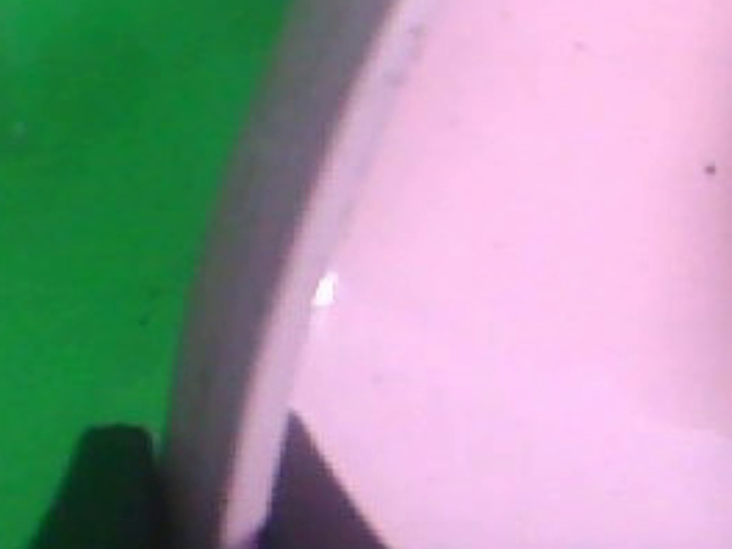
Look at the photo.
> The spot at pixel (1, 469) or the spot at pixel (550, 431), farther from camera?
spot at pixel (1, 469)
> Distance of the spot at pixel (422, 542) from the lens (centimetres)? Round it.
14
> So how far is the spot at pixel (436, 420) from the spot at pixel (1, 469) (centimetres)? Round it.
13
